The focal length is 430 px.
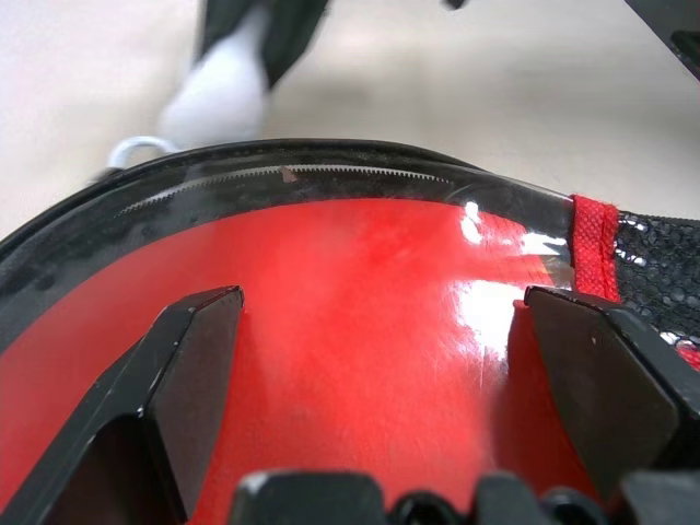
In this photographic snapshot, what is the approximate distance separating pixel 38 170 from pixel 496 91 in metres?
0.205

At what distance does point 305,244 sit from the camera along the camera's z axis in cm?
12.1

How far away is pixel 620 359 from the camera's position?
2.72 inches

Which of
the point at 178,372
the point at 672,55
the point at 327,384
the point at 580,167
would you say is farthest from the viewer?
the point at 672,55

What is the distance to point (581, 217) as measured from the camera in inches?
4.82

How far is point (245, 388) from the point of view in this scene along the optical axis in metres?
0.097

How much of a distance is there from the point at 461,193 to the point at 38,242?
0.383 feet

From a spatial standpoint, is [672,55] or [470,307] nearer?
[470,307]

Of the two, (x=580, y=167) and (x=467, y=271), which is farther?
(x=580, y=167)

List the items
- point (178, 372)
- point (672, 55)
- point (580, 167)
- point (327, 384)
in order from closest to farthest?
point (178, 372), point (327, 384), point (580, 167), point (672, 55)

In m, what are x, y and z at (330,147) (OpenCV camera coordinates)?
(-0.006, -0.037, 0.134)

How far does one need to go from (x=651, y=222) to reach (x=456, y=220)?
58 mm

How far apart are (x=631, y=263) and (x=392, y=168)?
7.4 cm

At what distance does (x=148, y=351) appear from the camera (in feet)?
0.215

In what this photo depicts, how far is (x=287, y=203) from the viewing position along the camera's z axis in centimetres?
12.7

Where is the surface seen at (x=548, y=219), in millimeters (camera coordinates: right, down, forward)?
(57, -13, 124)

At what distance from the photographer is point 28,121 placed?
0.187m

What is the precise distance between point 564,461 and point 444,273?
5.0 cm

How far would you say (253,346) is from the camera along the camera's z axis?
0.334 feet

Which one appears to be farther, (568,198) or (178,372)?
(568,198)

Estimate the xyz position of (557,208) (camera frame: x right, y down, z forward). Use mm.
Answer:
(60, -16, 124)

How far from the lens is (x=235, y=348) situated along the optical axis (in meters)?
0.101
